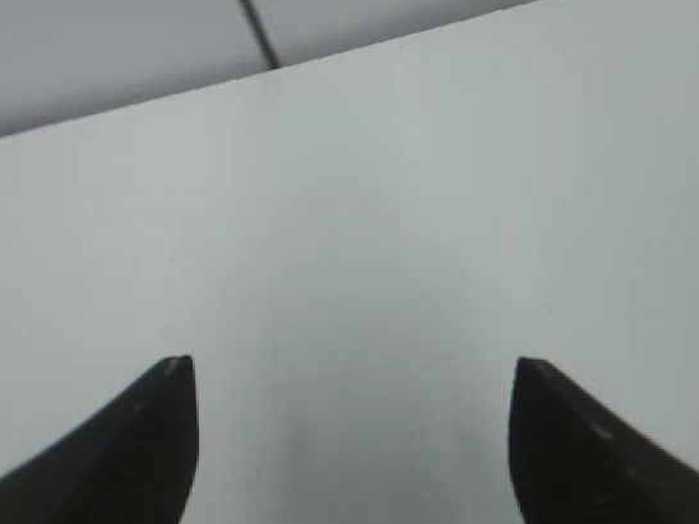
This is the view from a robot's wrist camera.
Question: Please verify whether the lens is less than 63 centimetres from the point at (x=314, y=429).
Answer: yes

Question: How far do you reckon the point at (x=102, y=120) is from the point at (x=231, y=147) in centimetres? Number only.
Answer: 8.8

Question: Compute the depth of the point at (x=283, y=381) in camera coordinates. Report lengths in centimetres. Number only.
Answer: 26.2

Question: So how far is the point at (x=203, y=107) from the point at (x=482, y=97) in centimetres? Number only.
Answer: 15.0

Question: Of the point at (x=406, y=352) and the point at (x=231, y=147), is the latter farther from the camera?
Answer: yes

